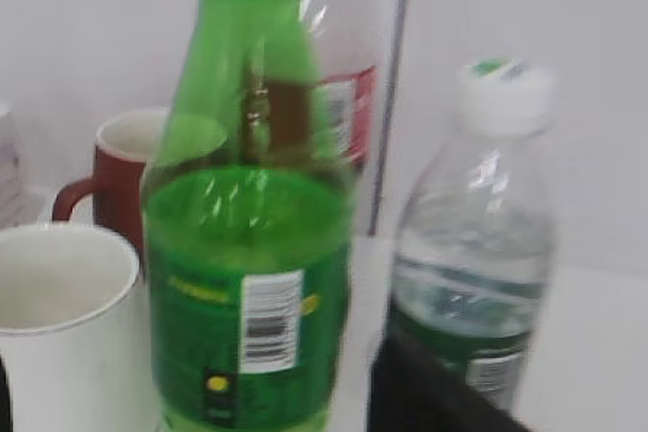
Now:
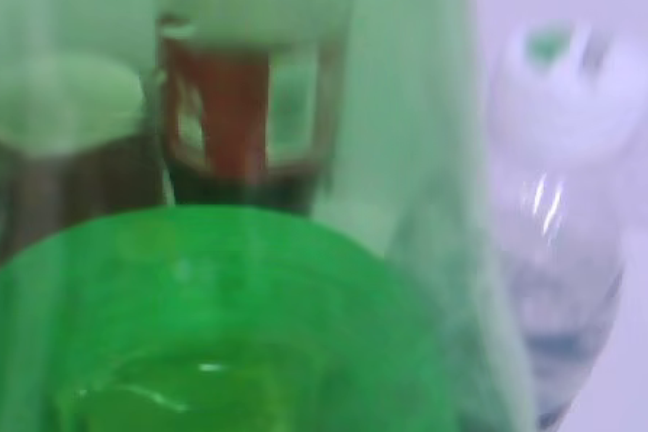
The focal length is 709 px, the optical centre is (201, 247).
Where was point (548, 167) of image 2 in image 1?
[492, 141]
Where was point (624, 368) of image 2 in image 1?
[591, 343]
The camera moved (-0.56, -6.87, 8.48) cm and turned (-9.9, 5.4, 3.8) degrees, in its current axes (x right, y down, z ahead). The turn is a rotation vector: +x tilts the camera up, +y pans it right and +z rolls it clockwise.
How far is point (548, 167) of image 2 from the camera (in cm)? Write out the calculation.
Match in image 1: (492, 141)
Lens distortion: small
With the camera's turn undone = (492, 141) rotated by (9.9, -5.4, -3.8) degrees = (416, 0)
Parallax in y = 0 - 167 = -167 px
Pixels from centre = 0 - 247 = -247 px
Depth = (focal length · move down - pixels from centre · move ahead) / parallax = (709 · (-6.87) - (-247) · 8.48) / (-167) = (-4870.83 - (-2094.56)) / (-167) = -2776.27 / (-167) = 16.6 cm
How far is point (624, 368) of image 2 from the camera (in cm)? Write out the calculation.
Match in image 1: (591, 343)
Lens distortion: small
With the camera's turn undone = (591, 343) rotated by (9.9, -5.4, -3.8) degrees = (507, 196)
Parallax in y = 196 - 368 = -172 px
Pixels from centre = 196 - 247 = -51 px
Depth = (focal length · move down - pixels from centre · move ahead) / parallax = (709 · (-6.87) - (-51) · 8.48) / (-172) = (-4870.83 - (-432.48)) / (-172) = -4438.35 / (-172) = 25.8 cm
